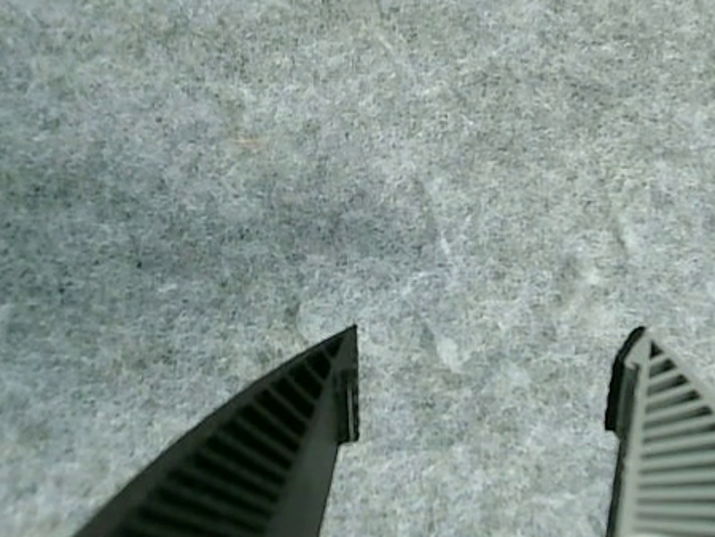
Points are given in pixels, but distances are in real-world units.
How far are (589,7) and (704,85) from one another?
0.116ft

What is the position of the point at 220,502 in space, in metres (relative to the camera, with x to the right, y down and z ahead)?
(-0.017, 0.029, 0.091)

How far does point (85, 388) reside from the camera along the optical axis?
15.0cm

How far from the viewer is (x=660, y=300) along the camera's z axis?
171 mm

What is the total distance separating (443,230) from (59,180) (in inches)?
3.15

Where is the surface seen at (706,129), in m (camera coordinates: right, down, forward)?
(0.085, -0.034, 0.172)

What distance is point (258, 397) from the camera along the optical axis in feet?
0.36

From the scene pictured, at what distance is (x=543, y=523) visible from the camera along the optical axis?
166 millimetres

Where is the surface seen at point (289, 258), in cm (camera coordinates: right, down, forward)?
(-1.4, -0.2, 15.2)

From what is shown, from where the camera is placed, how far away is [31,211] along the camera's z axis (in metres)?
0.15

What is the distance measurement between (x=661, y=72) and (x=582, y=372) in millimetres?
74

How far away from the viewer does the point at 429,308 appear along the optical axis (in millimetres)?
157

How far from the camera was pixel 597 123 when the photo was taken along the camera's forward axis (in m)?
0.17

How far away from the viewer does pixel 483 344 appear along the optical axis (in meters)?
0.16

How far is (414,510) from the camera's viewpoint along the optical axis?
158mm

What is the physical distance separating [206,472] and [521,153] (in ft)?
0.33

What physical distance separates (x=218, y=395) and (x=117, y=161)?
0.172ft

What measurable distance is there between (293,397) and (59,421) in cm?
6.2
